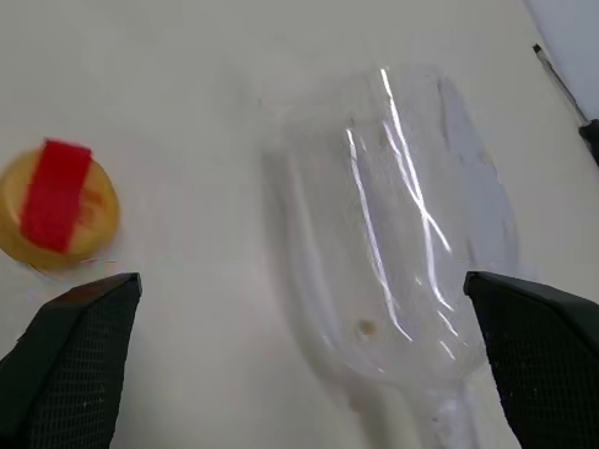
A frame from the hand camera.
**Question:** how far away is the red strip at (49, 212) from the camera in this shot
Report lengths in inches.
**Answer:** Looks like 4.4 inches.

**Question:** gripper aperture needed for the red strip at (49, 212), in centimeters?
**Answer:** About 1.2 centimeters across.

